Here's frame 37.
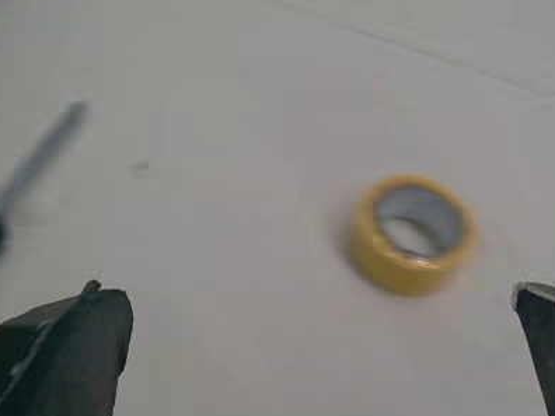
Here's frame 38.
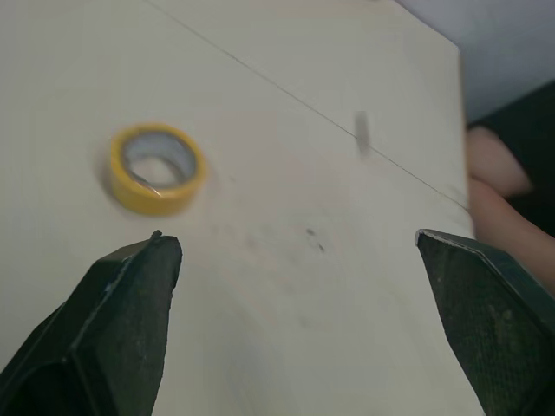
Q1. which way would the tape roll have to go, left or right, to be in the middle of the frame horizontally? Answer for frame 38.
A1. Right.

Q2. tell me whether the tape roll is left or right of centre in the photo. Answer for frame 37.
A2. Right.

